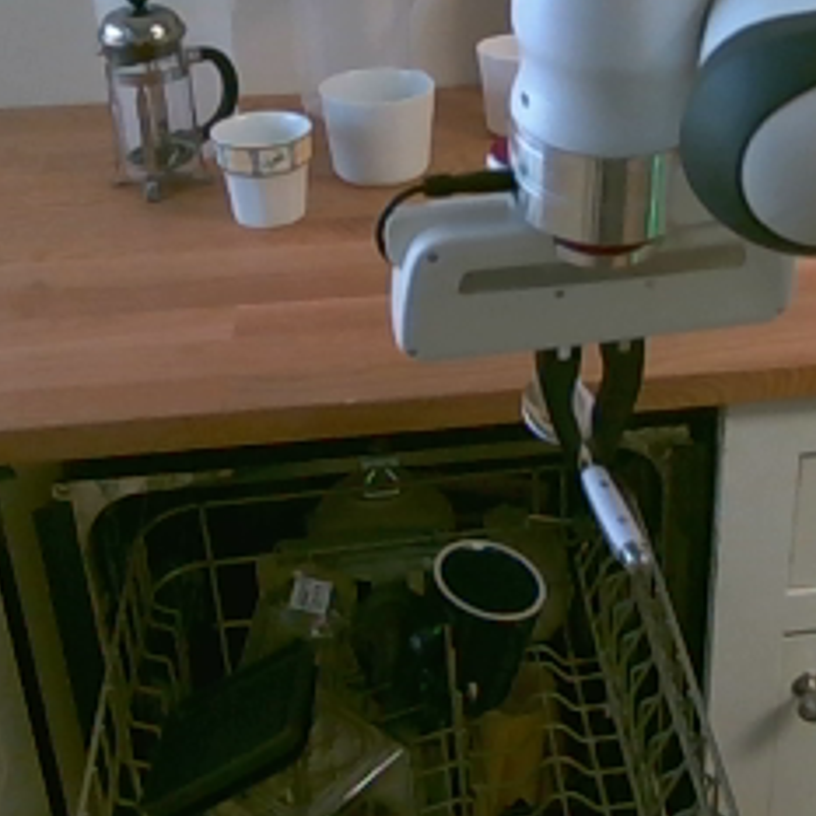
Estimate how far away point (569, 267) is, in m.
0.67
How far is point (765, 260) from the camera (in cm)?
68.5
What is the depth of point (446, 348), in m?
0.68
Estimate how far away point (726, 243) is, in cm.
68.0
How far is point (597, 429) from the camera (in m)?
0.74
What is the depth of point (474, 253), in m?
0.65
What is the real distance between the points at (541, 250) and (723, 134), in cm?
17.2
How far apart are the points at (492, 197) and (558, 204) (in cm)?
4.2
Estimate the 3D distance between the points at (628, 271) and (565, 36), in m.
0.14
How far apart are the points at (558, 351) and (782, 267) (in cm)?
11.9
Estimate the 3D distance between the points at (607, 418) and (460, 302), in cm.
12.1
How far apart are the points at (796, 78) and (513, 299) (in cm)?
22.6
